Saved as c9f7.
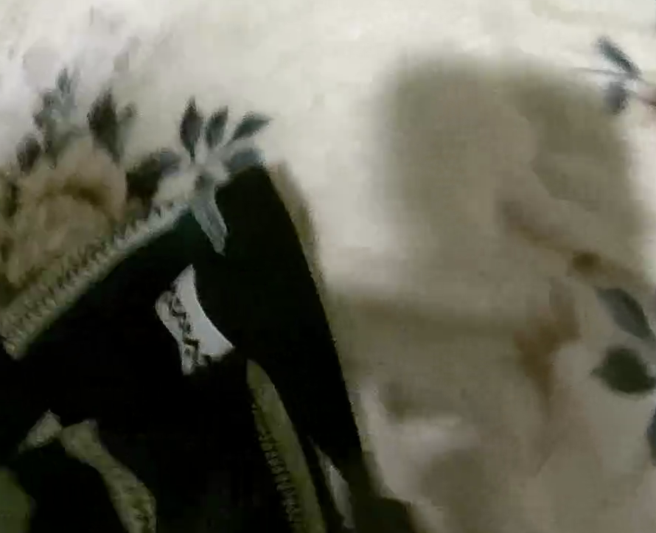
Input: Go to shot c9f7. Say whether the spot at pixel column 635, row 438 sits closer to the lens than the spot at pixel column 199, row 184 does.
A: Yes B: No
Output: A
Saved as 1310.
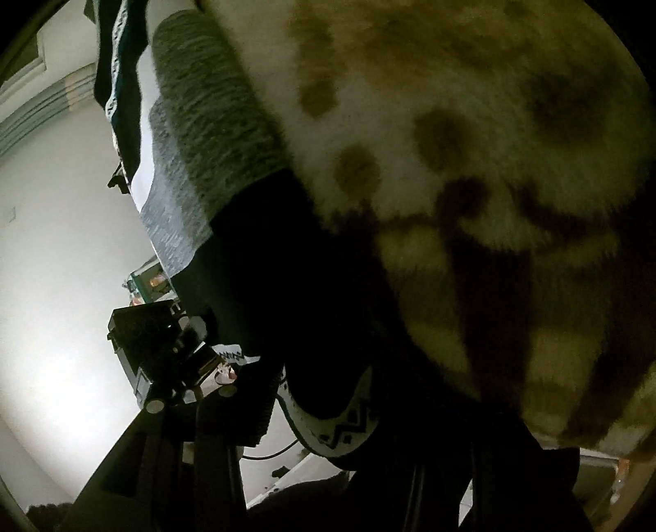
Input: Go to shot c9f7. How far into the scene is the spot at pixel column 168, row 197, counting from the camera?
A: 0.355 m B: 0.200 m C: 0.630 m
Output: B
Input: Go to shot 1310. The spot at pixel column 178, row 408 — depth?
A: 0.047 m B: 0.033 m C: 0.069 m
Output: C
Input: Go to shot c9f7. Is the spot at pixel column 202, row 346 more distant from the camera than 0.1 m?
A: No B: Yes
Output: B
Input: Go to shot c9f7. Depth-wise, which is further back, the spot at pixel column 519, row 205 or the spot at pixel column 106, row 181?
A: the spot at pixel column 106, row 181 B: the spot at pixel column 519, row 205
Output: A
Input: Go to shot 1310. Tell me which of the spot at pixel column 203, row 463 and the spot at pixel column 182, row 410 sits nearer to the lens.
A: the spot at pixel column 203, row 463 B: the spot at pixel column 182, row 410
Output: A
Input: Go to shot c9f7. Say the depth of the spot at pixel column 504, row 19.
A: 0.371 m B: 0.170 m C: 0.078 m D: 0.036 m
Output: B
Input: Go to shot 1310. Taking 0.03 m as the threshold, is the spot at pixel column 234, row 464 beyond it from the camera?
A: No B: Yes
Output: B
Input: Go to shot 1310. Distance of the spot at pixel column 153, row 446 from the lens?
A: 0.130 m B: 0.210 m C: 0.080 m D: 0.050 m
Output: D
